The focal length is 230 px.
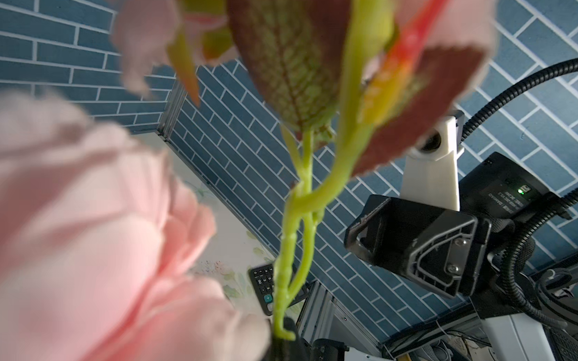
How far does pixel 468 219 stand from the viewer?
175mm

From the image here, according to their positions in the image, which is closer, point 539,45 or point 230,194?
point 539,45

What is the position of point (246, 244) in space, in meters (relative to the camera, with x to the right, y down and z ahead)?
(-0.133, 0.186, 0.691)

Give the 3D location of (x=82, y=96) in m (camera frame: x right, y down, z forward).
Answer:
(-0.486, -0.185, 0.526)

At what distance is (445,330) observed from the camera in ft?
2.118

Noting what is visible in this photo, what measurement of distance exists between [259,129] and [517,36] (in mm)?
588

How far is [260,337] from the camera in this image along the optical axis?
0.085 m

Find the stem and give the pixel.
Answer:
(290, 254)

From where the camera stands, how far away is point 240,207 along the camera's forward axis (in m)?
0.825

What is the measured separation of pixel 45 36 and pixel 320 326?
869mm

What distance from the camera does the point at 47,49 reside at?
42.3cm

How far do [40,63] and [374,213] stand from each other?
636 millimetres

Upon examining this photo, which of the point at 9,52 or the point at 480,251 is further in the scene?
the point at 9,52

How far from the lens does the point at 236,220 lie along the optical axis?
2.425 feet

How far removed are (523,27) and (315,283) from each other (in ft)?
2.447

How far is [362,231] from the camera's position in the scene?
8.27 inches

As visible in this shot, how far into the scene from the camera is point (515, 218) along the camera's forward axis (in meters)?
0.229

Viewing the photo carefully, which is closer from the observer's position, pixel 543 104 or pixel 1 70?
pixel 1 70
